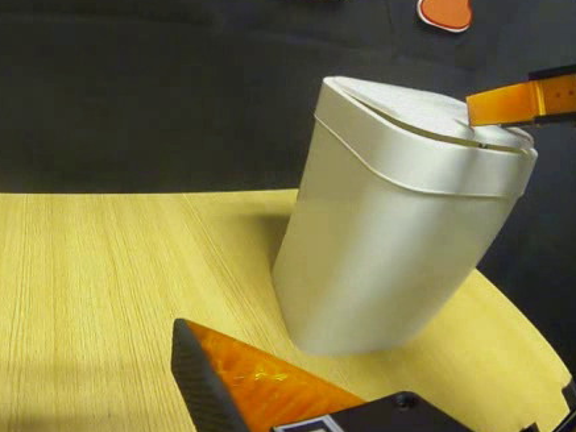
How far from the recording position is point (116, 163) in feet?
1.786

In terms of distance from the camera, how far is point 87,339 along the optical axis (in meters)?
0.387

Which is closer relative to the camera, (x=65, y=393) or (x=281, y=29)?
(x=65, y=393)

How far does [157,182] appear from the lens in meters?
0.601

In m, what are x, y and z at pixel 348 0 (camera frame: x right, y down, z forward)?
(0.115, -0.311, 0.517)

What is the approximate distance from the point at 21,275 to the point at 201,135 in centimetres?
32.2

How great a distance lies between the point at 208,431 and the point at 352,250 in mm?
293

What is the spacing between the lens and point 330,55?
22.13 inches

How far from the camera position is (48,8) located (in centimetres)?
34.5

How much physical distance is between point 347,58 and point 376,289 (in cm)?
36.6

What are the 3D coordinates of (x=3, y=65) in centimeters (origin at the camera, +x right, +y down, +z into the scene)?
(-30.9, -19.5, 36.5)

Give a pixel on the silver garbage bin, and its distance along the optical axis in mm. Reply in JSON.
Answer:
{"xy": [376, 245], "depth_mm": 376}

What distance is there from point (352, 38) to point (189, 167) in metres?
0.324

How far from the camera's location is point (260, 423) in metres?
0.100

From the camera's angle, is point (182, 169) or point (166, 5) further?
point (182, 169)

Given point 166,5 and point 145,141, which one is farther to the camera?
point 145,141

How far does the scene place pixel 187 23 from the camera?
44.0 centimetres

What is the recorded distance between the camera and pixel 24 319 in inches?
14.70
